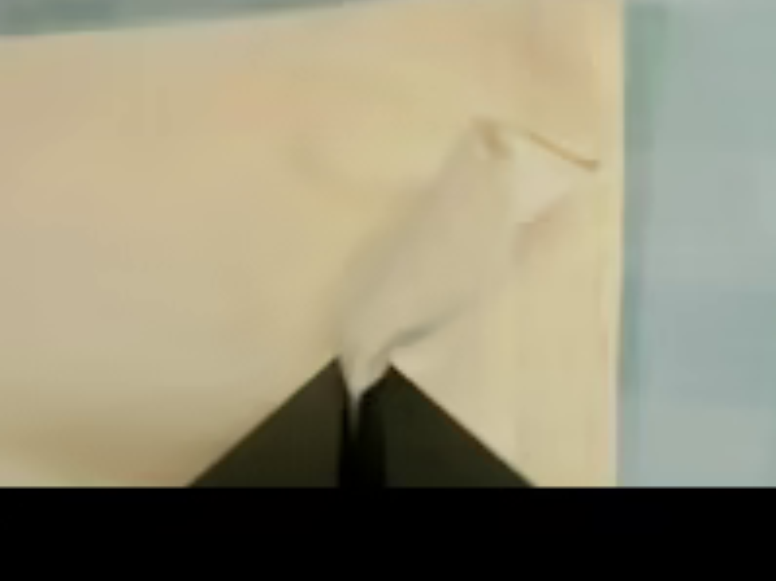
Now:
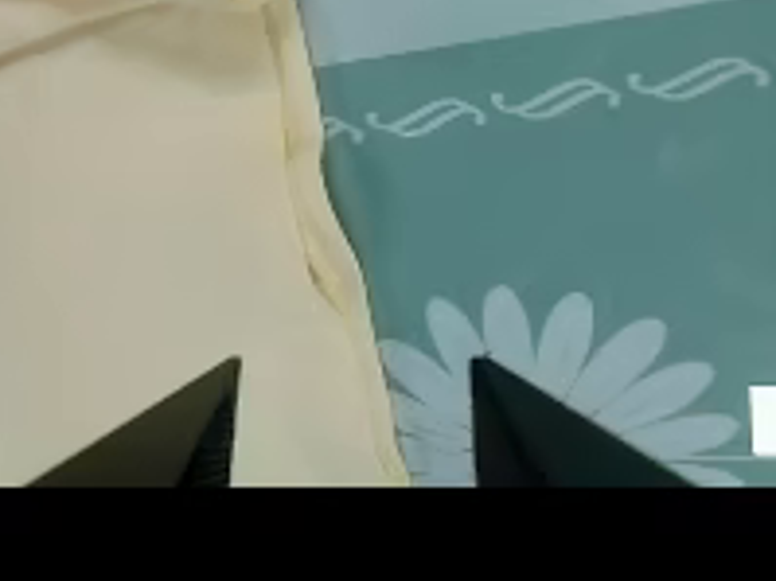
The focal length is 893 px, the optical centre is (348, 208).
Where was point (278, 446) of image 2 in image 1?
out of view
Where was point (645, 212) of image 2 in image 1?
out of view
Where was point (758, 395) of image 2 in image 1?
out of view
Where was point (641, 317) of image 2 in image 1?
out of view
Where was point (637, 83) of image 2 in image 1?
out of view
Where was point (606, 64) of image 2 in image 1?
out of view
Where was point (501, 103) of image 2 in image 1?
out of view
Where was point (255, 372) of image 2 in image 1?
out of view
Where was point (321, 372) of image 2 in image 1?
out of view
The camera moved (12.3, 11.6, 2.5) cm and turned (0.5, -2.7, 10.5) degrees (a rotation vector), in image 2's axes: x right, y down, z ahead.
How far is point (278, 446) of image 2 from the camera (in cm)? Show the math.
Match in image 1: out of view, so can't triangulate
Depth by eye ≈ 31.2 cm
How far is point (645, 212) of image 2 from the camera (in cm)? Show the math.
Match in image 1: out of view, so can't triangulate
Depth by eye ≈ 25.1 cm
